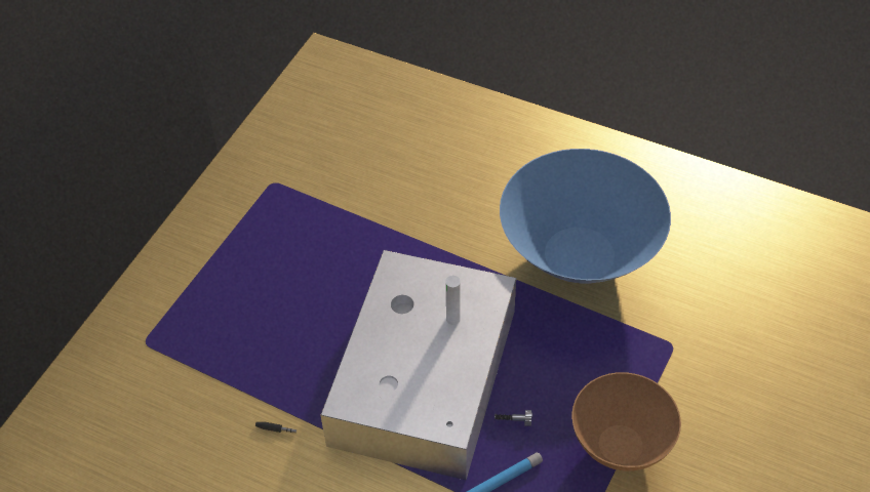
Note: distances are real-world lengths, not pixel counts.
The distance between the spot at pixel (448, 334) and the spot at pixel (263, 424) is 7.1 in.
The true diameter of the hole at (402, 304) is 0.8 in.
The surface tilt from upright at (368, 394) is 90°.
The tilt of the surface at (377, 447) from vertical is 0°.
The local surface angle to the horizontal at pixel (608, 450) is 1°.
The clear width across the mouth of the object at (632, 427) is 3.5 in.
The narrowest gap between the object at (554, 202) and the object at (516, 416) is 4.8 in.
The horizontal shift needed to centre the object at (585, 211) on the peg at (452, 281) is 6.5 in.
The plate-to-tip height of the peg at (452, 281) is 2.2 in.
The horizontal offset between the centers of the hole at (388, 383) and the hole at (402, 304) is 3.3 in.
